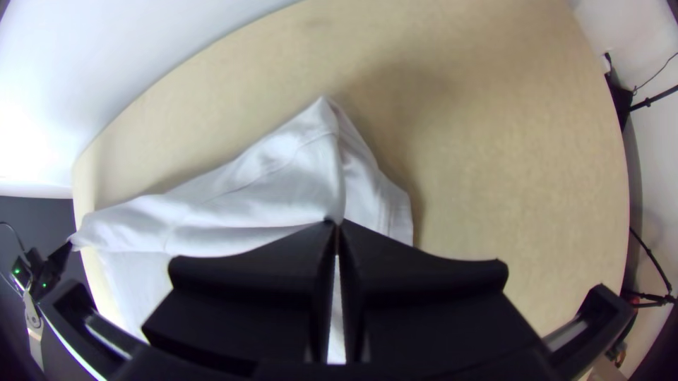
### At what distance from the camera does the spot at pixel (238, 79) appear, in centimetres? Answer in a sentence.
The range from the camera to the spot at pixel (238, 79) is 22.6 centimetres.

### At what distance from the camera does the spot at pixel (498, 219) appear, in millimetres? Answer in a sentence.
From the viewpoint of this photo, the spot at pixel (498, 219) is 157 millimetres away.

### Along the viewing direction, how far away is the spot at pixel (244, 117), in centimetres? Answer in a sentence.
From where the picture was taken, the spot at pixel (244, 117) is about 22.0 centimetres away.

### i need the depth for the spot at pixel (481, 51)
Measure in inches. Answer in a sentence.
The spot at pixel (481, 51) sits 6.6 inches from the camera.

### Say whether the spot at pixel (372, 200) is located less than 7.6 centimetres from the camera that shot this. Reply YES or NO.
NO.

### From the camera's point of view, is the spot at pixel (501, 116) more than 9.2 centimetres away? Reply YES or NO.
YES.

